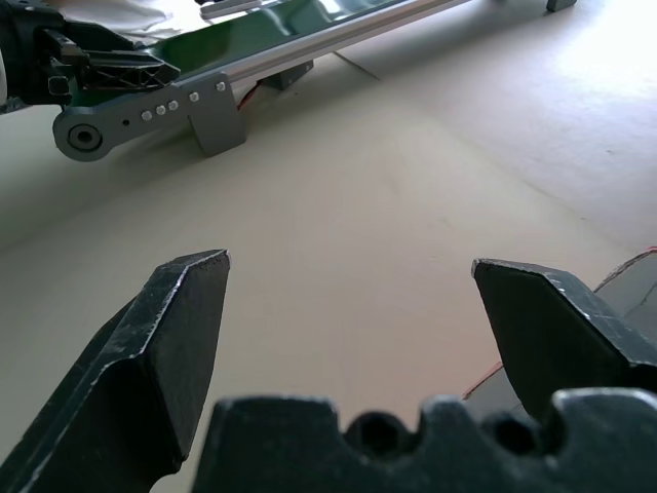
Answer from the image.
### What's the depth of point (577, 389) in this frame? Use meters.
Roughly 0.067 m.

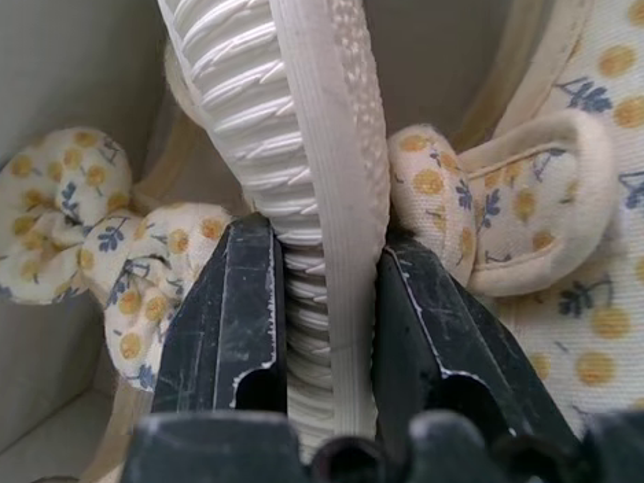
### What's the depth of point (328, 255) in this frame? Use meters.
Roughly 0.077 m.

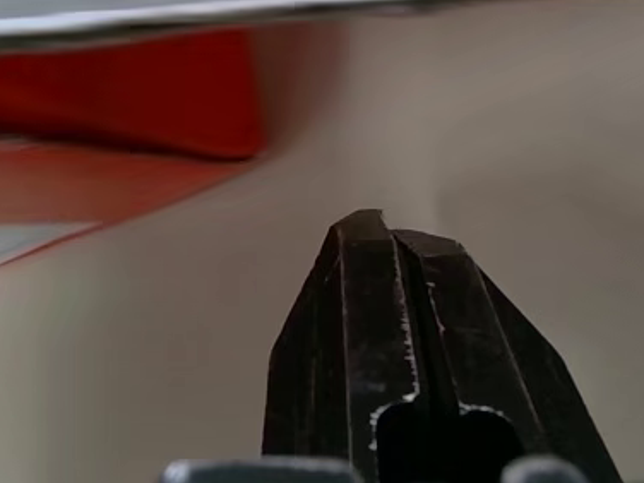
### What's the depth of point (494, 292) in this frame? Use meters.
Roughly 0.075 m.

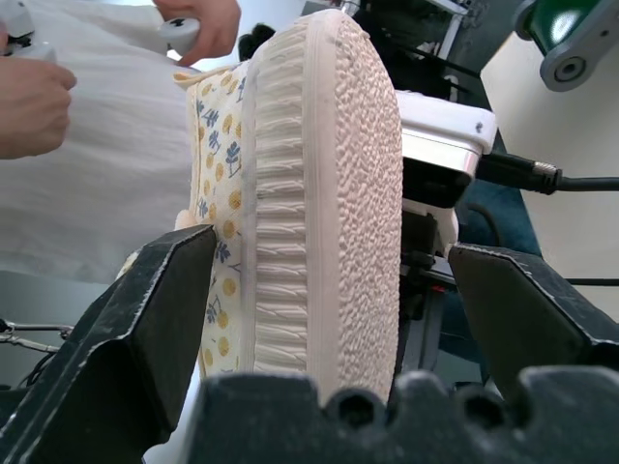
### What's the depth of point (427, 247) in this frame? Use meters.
Roughly 0.144 m.

